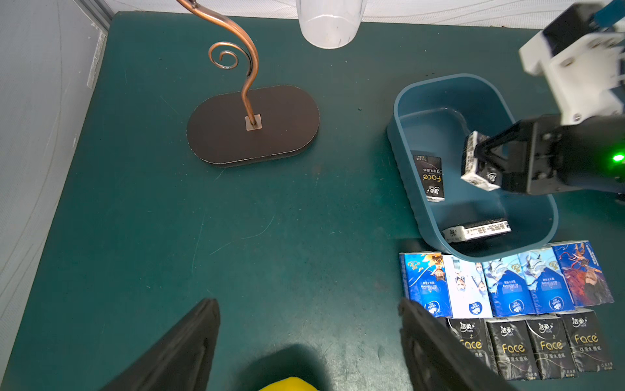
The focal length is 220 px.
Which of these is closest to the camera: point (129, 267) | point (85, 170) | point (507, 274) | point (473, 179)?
point (473, 179)

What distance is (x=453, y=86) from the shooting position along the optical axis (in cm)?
32.9

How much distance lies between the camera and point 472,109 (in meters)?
0.347

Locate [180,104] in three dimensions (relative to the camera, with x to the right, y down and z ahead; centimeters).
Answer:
(-22.7, -14.1, 38.6)

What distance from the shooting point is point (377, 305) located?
304mm

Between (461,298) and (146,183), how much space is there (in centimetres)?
48.3

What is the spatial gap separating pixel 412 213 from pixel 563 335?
219 mm

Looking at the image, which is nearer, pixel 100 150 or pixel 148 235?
pixel 148 235

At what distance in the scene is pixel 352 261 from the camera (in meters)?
0.318

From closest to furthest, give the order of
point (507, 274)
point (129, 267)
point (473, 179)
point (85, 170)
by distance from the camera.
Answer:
point (473, 179), point (507, 274), point (129, 267), point (85, 170)

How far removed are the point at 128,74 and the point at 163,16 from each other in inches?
5.37

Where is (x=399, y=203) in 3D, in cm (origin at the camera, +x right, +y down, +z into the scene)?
(13.9, 1.9, 33.9)

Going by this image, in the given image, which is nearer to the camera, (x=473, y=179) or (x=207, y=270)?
(x=473, y=179)

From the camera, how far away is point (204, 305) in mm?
87

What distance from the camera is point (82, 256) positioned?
1.065 ft

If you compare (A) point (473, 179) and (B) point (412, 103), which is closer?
(A) point (473, 179)

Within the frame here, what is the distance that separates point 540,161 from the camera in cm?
18.6

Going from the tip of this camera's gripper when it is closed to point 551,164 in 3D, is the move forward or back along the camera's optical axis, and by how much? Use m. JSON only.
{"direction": "forward", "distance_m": 0.090}

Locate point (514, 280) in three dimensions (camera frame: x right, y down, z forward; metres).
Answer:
(0.268, 0.111, 0.286)

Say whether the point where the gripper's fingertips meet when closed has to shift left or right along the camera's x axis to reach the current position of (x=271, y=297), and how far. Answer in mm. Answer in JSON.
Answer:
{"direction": "left", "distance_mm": 54}

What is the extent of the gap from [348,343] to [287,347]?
0.270 ft

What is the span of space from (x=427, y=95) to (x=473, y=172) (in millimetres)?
142

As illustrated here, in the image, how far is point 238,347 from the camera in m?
0.294

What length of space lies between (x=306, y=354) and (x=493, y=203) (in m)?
0.342

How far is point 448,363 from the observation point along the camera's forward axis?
2.50 inches

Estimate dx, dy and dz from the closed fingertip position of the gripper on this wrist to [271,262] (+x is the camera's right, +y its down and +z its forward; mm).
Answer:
(-56, 48, 224)

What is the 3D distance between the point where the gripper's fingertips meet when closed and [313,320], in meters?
0.236
